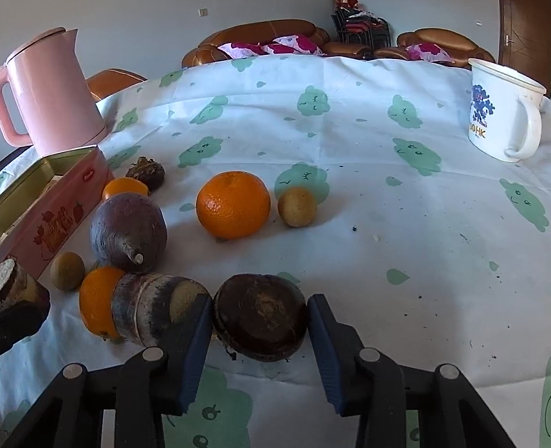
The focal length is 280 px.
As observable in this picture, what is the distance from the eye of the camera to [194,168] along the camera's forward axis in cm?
25.4

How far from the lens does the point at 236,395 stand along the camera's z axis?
0.104 meters

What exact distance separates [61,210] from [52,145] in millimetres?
247

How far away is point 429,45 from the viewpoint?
2.401 m

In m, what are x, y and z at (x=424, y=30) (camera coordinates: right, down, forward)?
(1.979, -2.493, 2.547)

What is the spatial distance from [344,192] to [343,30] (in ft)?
13.698

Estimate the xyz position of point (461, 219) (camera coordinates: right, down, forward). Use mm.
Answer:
(132, -4, 165)

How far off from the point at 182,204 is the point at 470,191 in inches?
9.34

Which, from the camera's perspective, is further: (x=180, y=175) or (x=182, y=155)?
(x=182, y=155)

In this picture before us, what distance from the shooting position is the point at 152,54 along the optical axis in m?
2.058

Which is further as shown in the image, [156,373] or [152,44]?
[152,44]

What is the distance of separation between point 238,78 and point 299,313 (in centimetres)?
37.5

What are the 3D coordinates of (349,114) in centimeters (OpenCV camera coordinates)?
(9.3, -13.6, 31.7)

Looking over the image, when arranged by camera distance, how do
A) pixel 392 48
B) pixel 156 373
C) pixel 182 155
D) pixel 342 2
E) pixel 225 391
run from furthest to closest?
pixel 342 2 > pixel 392 48 > pixel 182 155 > pixel 225 391 > pixel 156 373

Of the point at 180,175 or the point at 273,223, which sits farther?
the point at 180,175

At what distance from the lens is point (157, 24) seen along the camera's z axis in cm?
193.6

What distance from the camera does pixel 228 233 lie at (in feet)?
0.548

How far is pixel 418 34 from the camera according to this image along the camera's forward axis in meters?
2.616

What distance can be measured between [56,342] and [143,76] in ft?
8.803

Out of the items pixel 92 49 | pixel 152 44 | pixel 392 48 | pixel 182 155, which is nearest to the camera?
pixel 182 155

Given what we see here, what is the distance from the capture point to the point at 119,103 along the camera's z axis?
0.430 meters

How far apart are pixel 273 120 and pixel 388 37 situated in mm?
4132

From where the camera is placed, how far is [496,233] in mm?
152
